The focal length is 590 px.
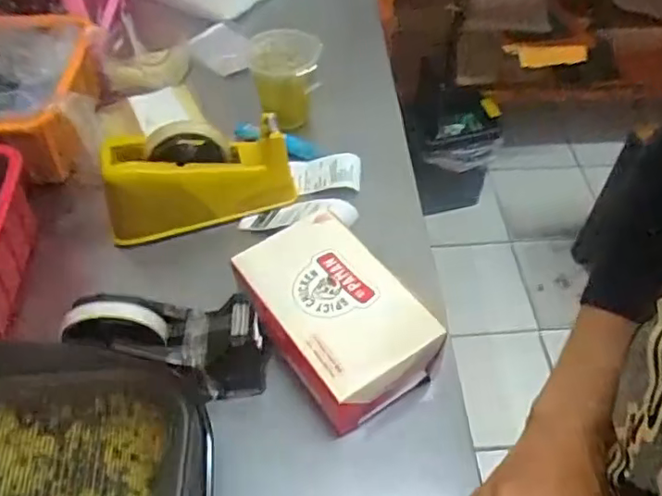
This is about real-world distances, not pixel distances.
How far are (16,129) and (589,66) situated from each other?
149.4 centimetres

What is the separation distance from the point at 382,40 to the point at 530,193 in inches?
28.20

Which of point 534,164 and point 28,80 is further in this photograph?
point 534,164

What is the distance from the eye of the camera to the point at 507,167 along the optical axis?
72.57 inches

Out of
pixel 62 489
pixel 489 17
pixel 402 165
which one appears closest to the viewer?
pixel 62 489

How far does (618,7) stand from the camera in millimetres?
1825

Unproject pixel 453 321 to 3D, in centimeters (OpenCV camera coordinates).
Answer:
(39.0, 23.5, 189.1)

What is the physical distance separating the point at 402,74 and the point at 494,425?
3.049 feet

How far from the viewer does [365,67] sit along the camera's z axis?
1.48m

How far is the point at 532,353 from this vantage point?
4.665 ft

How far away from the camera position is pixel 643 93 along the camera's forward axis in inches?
68.43

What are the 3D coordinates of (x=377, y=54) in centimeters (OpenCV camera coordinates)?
(11.4, -47.9, 146.4)

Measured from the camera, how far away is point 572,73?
5.281ft

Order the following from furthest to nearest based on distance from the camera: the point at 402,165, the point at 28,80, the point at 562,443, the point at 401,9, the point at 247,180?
the point at 402,165 → the point at 401,9 → the point at 28,80 → the point at 247,180 → the point at 562,443

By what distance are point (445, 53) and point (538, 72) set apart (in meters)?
0.25

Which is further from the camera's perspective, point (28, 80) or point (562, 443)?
point (28, 80)

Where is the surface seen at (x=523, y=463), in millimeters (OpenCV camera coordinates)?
(117, 130, 359)

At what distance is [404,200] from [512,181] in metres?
0.35

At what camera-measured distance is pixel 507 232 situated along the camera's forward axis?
1.79 m

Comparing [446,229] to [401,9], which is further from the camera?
[446,229]

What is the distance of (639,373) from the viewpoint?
292mm

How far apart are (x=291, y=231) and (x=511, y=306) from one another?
57.83 inches

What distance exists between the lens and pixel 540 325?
5.131 feet
